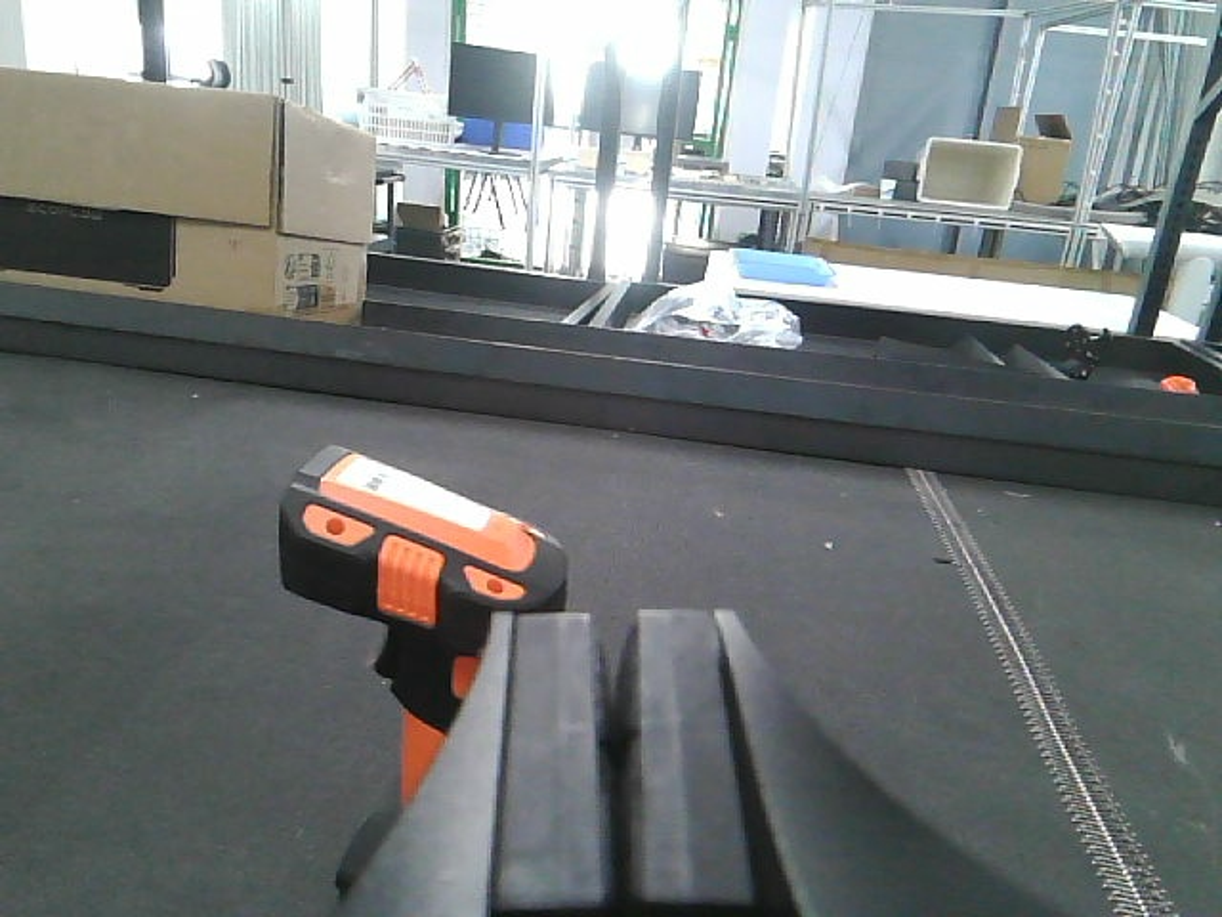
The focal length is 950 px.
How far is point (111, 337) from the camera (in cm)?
103.3
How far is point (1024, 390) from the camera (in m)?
1.15
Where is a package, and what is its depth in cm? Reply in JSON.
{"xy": [218, 199], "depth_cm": 99.4}
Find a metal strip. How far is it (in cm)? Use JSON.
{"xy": [1121, 864], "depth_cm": 44.7}
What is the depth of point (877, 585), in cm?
69.3
